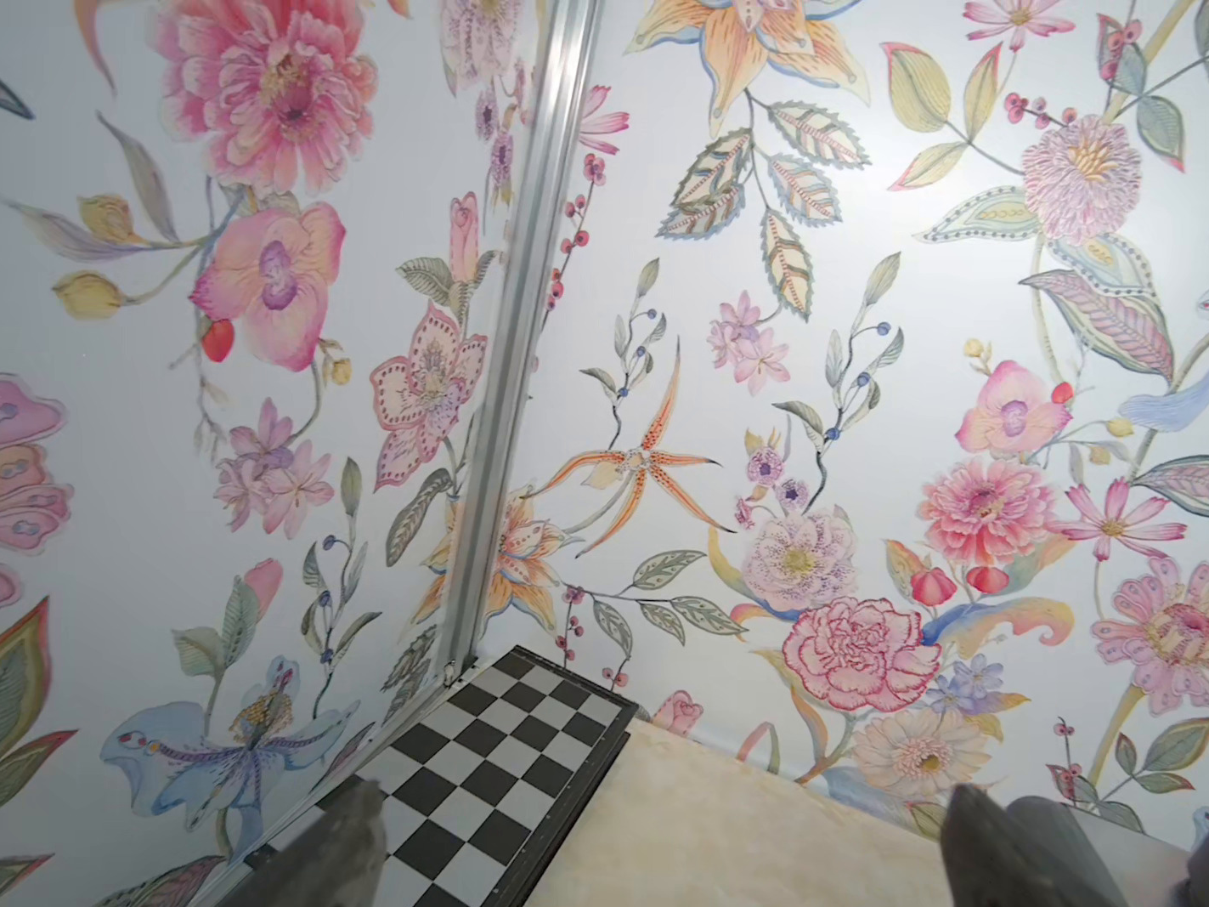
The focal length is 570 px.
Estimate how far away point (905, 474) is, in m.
0.570
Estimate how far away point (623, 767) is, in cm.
58.5
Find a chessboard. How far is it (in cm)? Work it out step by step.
Pixel: (490, 773)
Opposite edges: (400, 736), (533, 887)
Size in pixels = sqrt((533 - 400)^2 + (887 - 736)^2) = 201 px
Physical size ≈ 16.6 cm
Depth = focal length * physical size / size in pixels = 570 * 16.6 / 201 = 47.1 cm
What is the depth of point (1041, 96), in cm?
48.2
